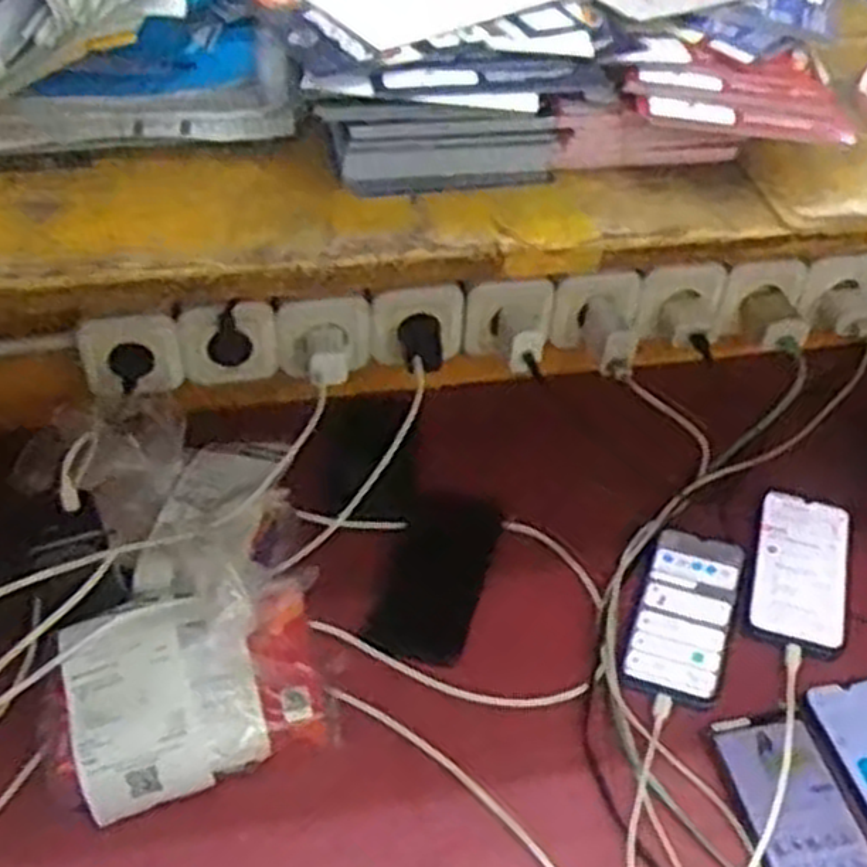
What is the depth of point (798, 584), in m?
0.892
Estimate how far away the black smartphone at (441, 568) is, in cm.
87.1
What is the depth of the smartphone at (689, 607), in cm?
85.9
